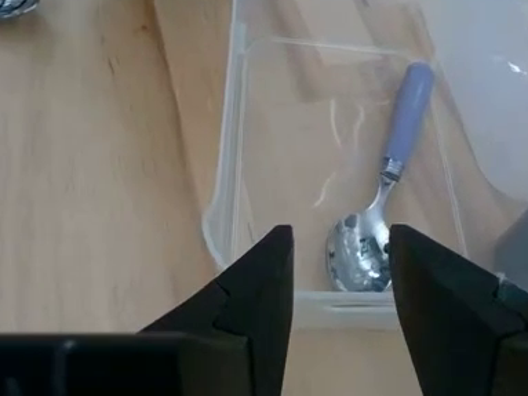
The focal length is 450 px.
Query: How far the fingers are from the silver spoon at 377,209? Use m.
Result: Approx. 0.125 m.
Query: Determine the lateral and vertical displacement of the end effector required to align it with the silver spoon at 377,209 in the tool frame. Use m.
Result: Right by 0.026 m; down by 0.047 m.
